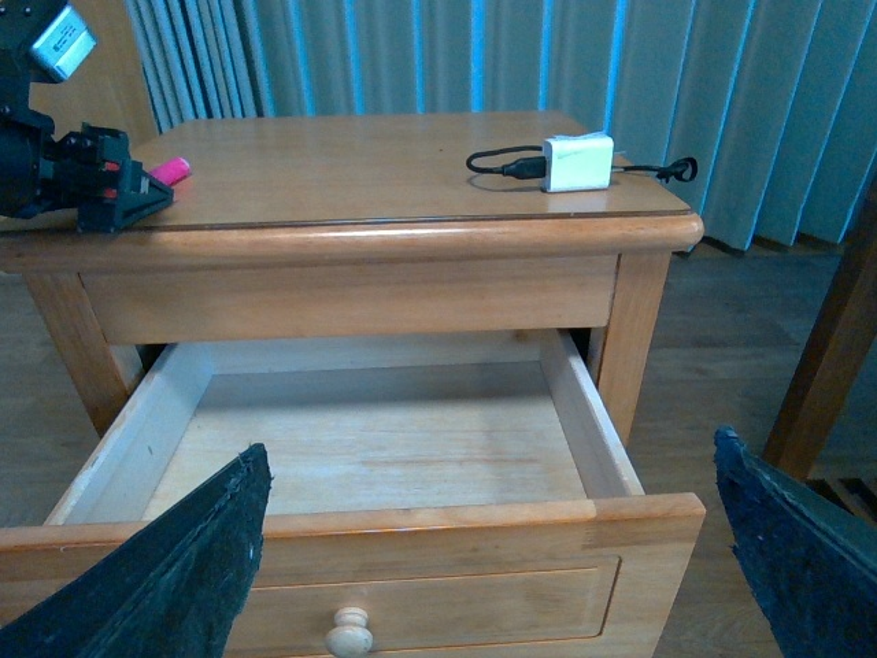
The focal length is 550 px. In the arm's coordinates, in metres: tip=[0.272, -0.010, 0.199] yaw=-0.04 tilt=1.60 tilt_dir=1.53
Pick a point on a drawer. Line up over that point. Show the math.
Drawer: at (372, 454)
Where the gripper would land: (480, 653)
Error right in the image ≈ -0.074 m
Error up in the image ≈ 0.277 m
Image right, in the arm's axes = (cos(yaw), sin(yaw)) = (cos(-0.04), sin(-0.04)) = (0.999, -0.040)
Image up, in the arm's axes = (-sin(yaw), cos(yaw)) = (0.040, 0.999)
Move = error right × image right + error up × image up = -0.074 × (0.999, -0.040) + 0.277 × (0.040, 0.999) = (-0.063, 0.280) m
New position = tip + move = (0.272, -0.010) + (-0.063, 0.280) = (0.209, 0.270) m
Length of the move = √((-0.063)² + 0.280²) = 0.287 m
Lined up before the move (within 0.02 m)? 0.287 ≥ 0.02, so no
